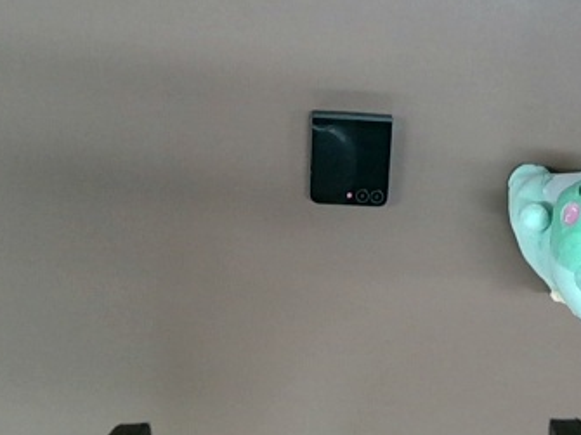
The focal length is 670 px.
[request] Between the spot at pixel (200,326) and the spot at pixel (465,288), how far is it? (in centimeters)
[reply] 26.0 cm.
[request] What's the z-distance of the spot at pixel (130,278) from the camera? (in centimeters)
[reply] 67.0 cm.
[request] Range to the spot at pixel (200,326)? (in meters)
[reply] 0.679 m.
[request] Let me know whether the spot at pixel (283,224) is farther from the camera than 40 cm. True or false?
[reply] True.
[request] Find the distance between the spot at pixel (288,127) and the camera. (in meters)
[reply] 0.604 m.
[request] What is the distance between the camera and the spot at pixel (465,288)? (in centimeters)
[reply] 63.4 cm.
